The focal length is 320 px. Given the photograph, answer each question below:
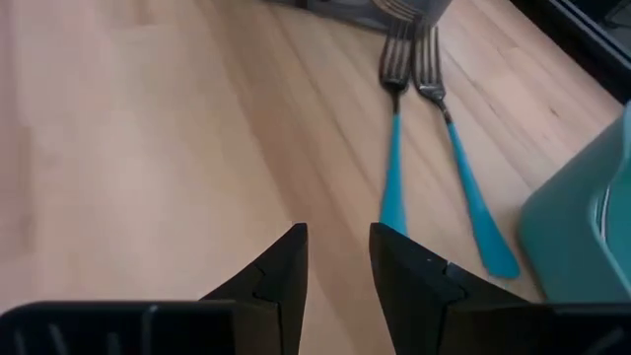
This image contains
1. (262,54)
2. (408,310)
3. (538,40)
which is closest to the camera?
(408,310)

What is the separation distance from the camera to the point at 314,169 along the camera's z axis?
0.18m

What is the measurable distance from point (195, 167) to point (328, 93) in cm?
9.7

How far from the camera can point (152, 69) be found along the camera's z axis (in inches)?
7.81

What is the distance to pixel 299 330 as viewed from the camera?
0.09 meters

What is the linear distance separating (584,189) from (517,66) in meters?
0.16

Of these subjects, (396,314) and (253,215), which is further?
(253,215)

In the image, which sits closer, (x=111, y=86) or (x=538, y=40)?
(x=111, y=86)

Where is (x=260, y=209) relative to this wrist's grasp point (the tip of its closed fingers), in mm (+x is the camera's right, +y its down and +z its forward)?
(-37, -3, 54)

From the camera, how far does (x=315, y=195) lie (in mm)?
171

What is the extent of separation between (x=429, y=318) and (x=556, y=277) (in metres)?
0.12

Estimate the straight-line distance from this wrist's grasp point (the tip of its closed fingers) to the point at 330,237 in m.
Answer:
0.05

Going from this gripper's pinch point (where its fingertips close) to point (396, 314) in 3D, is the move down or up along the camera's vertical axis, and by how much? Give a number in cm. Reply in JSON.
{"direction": "down", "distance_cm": 1.7}

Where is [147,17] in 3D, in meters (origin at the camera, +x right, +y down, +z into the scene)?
(-0.116, -0.113, 0.220)

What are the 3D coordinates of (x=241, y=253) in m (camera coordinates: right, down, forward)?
(-0.034, 0.035, 0.151)

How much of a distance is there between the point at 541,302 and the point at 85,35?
1.011ft

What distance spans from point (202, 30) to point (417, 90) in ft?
0.51

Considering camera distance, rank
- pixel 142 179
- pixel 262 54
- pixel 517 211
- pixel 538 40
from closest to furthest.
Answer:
pixel 142 179
pixel 517 211
pixel 262 54
pixel 538 40

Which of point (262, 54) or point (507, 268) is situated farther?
point (262, 54)

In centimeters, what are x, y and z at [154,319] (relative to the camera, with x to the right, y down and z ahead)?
(-1.7, 1.5, 3.4)

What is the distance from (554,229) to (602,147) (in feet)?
0.13

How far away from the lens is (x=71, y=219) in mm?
148

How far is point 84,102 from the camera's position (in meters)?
0.18

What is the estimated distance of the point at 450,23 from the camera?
0.27 meters

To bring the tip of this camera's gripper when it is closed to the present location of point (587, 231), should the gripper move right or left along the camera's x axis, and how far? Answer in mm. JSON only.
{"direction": "right", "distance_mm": 97}

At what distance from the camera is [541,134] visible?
0.713ft

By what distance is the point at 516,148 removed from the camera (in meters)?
0.21
